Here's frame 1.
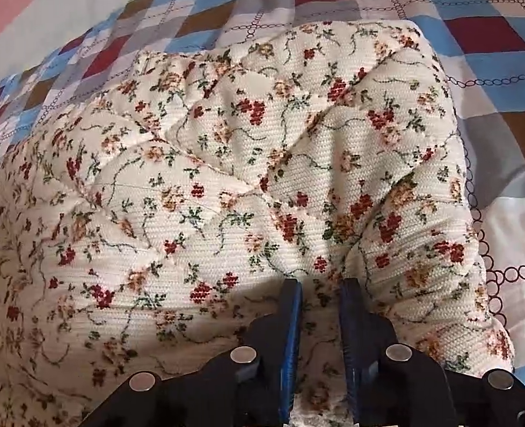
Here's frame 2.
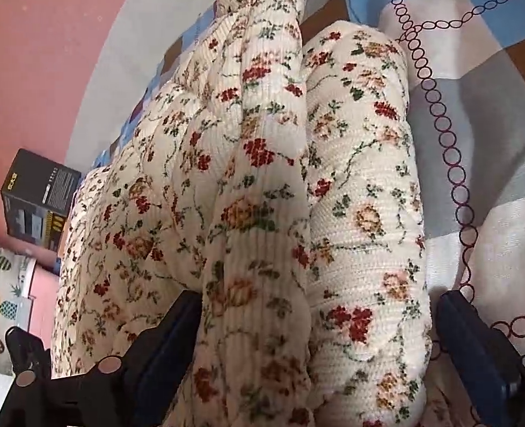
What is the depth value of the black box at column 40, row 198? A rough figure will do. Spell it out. Thirty-six inches.
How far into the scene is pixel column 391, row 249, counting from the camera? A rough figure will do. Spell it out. Three inches.
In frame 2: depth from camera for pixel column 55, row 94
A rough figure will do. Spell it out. Twenty-eight inches.
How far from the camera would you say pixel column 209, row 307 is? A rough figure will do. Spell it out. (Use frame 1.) Five inches.
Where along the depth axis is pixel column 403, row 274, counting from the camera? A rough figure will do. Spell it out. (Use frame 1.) Four inches.
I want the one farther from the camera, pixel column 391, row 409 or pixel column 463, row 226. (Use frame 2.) Pixel column 463, row 226.
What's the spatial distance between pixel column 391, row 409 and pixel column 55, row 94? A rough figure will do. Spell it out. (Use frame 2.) Thirty-eight inches.
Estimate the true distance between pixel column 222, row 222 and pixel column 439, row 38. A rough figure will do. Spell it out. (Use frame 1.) Ten inches.
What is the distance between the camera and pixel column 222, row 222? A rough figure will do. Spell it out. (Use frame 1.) Five inches.
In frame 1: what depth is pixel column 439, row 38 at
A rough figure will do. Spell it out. Nine inches.
